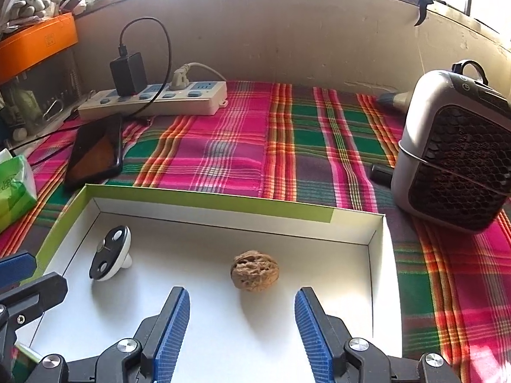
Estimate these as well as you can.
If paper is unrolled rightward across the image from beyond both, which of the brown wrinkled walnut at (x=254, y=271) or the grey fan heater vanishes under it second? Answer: the grey fan heater
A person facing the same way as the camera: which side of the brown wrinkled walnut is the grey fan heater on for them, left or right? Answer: right
